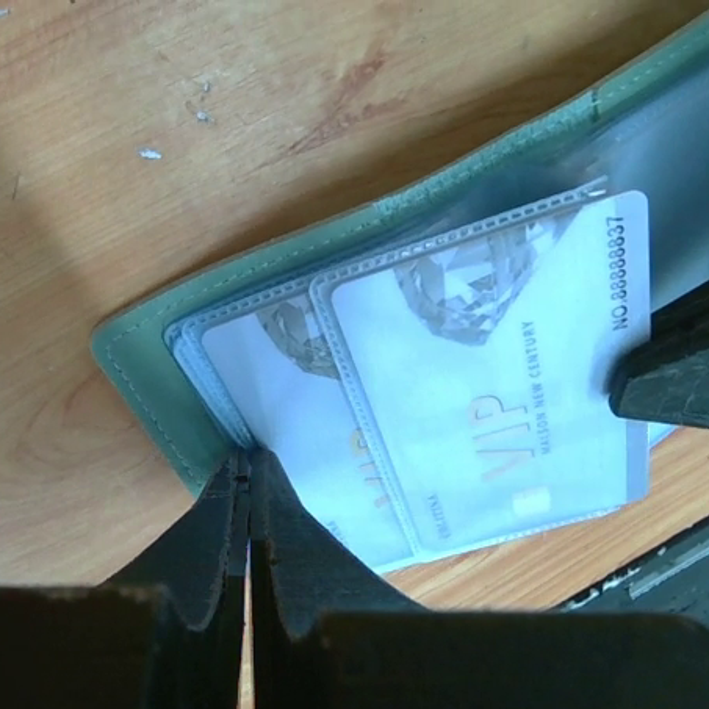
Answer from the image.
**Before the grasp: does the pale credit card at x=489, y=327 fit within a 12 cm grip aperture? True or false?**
true

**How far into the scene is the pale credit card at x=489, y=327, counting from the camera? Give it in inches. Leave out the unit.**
4.9

